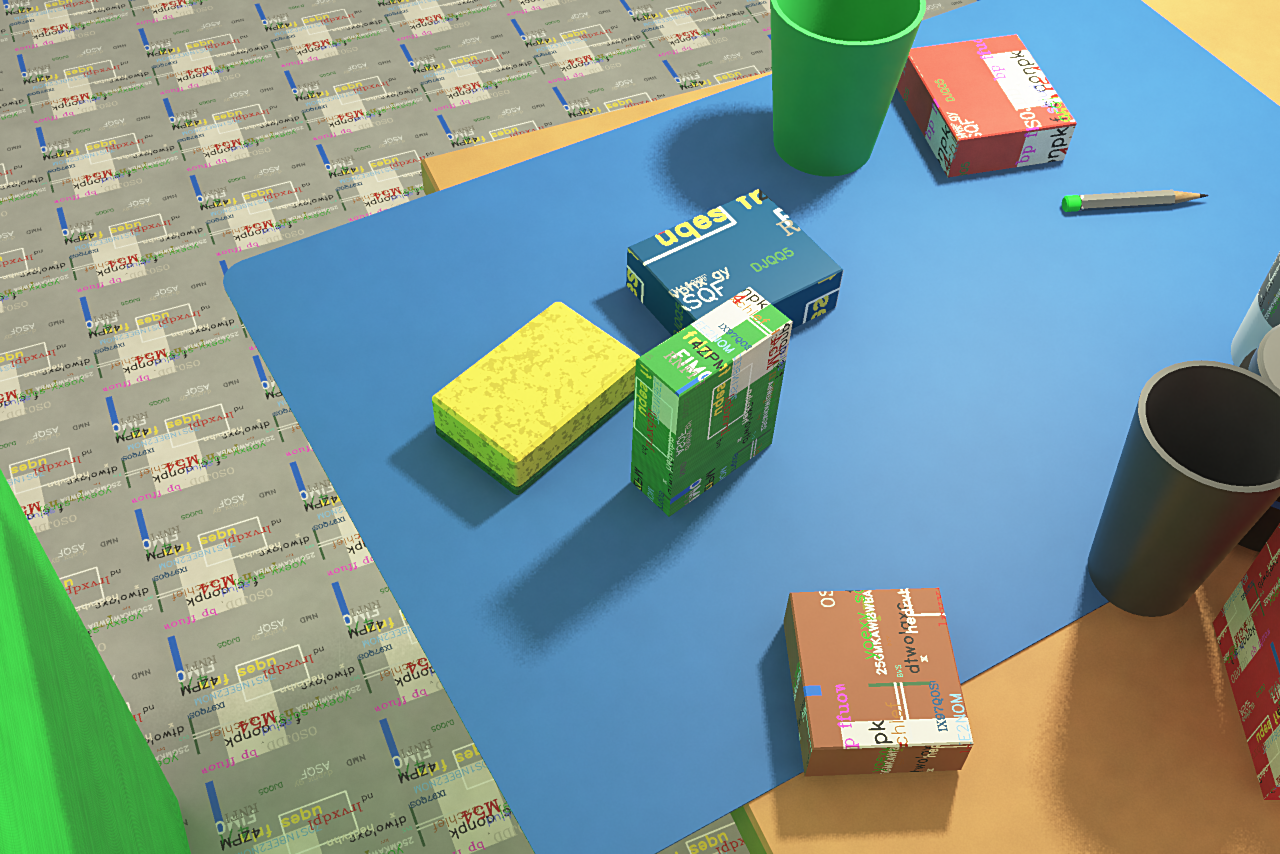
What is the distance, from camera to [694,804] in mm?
597

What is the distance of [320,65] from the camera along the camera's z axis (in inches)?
78.33

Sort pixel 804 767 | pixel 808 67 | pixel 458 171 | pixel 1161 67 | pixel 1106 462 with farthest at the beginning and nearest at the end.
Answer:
pixel 1161 67
pixel 458 171
pixel 808 67
pixel 1106 462
pixel 804 767

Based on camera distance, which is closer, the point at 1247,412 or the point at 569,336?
the point at 1247,412

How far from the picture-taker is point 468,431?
0.686 meters

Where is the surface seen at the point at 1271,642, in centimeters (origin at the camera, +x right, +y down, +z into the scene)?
(26.9, 9.2, 60.3)

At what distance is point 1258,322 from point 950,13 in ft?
1.088

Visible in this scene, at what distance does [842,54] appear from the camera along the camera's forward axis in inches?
30.07

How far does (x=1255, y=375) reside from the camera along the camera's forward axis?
1.987 feet

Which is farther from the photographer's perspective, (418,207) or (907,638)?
(418,207)

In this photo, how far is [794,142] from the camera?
0.833m

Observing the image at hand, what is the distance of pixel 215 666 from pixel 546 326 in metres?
0.821

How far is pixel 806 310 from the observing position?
763mm

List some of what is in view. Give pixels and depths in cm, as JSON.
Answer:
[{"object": "box", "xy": [733, 263], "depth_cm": 75.6}]

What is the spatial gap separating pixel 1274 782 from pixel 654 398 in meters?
0.310

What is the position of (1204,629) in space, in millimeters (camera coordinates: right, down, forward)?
(263, 94, 660)

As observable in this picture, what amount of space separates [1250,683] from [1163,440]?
113 millimetres

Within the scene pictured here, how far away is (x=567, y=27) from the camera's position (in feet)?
6.766
